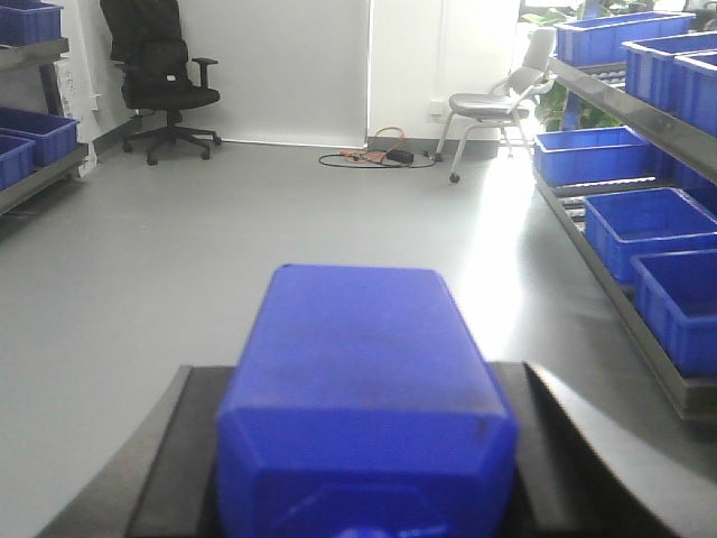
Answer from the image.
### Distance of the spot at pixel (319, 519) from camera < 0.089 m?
yes

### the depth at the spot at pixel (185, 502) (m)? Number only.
0.07

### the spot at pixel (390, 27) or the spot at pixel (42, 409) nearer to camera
spot at pixel (42, 409)

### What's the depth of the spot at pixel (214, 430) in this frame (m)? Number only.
0.09

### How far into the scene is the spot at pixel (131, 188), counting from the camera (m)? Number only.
3.03

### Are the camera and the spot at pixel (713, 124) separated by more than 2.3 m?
no

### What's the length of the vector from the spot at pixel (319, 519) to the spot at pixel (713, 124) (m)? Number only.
1.47

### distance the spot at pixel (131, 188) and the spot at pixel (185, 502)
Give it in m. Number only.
3.21

